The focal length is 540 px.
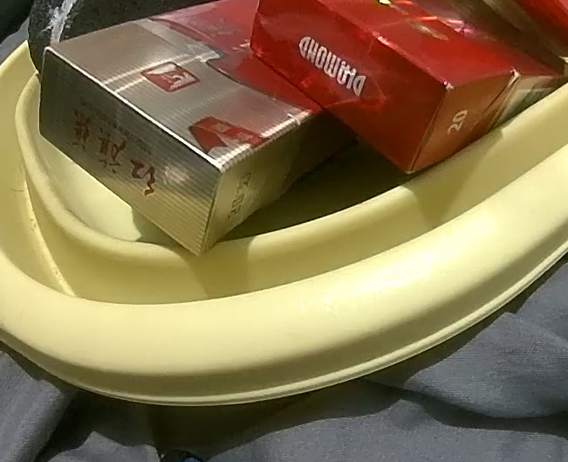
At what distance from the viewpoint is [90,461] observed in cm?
11.2

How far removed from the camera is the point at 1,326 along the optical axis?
4.18 inches

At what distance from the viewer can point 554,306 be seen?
0.103 m

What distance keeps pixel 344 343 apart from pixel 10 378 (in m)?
0.087

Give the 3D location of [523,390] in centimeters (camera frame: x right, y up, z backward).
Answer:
(4.6, -3.1, -9.5)

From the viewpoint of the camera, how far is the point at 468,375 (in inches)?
3.91

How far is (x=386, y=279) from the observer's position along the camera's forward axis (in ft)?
0.292

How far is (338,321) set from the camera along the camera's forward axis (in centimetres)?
8.7

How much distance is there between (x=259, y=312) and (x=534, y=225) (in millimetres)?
52

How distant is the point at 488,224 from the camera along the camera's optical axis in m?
0.092

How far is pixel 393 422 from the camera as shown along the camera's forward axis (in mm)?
107

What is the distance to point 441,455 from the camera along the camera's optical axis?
0.329 ft

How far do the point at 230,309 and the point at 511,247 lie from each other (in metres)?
0.050

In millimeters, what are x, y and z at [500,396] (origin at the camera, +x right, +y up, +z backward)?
(42, -32, -96)

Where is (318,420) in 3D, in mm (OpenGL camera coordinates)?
(6, -40, -110)
